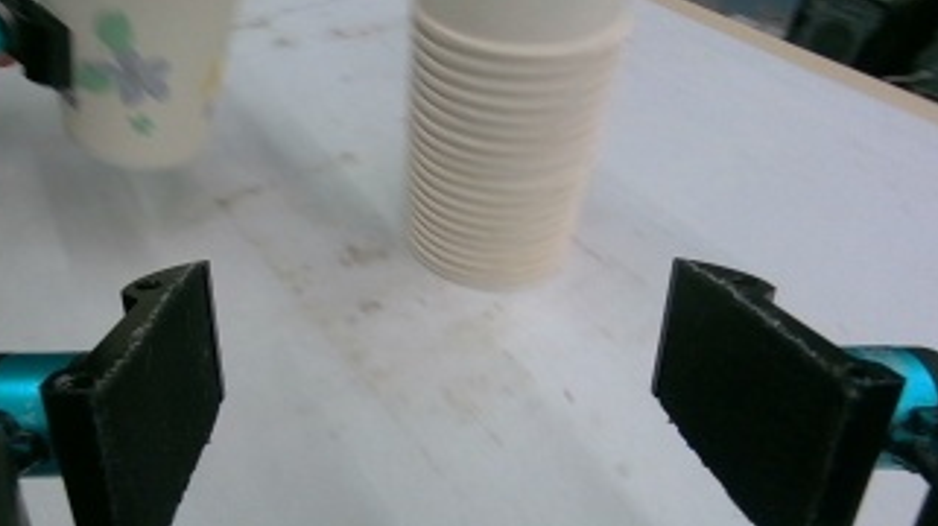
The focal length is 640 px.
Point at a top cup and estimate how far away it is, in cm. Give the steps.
Pixel: (524, 18)
Edges: (433, 20), (618, 20)
Size in pixels = 618 - 433 = 185 px
True size ≈ 5.6 cm
Depth = focal length * true size / size in pixels = 640 * 5.6 / 185 = 19.4 cm
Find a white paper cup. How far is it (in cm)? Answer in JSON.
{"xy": [150, 30], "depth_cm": 20.9}
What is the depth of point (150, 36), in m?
0.210
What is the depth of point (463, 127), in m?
0.211
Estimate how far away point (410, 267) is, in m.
0.268
